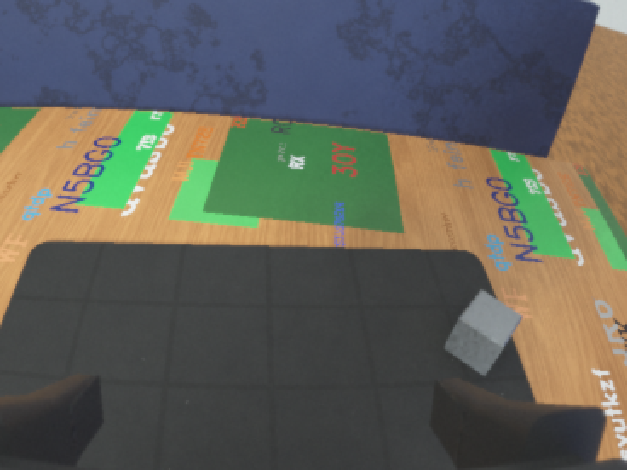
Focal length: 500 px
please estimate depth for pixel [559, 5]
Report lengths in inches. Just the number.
17.0
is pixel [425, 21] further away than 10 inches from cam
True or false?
True
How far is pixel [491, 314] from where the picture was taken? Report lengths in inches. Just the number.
9.8
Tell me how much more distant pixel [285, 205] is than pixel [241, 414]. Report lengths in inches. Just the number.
4.9
